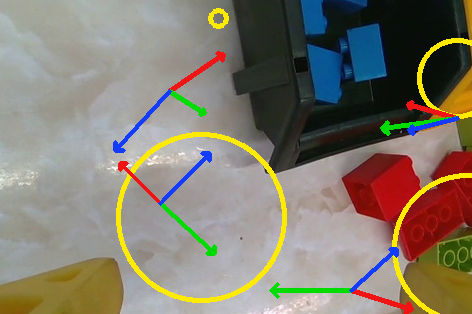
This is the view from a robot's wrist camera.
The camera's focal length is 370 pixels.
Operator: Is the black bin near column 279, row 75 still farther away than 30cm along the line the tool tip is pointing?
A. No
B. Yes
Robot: A.
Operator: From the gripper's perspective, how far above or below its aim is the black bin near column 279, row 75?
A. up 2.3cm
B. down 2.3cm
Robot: A.
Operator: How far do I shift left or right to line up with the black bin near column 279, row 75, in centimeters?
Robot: Right 0.8cm
